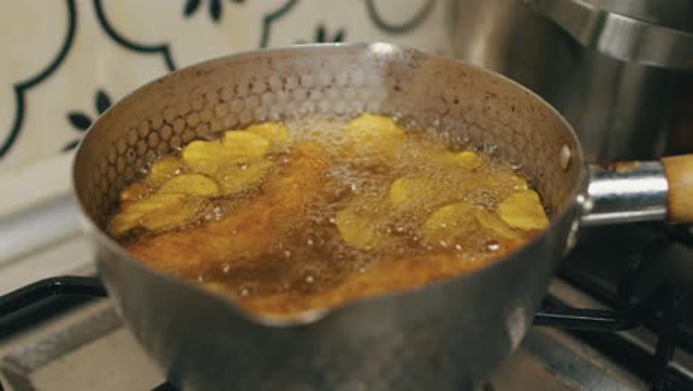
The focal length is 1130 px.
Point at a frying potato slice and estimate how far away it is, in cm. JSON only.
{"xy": [157, 214], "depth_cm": 48.3}
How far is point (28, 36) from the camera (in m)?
0.52
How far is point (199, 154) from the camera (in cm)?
52.0
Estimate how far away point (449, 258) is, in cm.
45.2
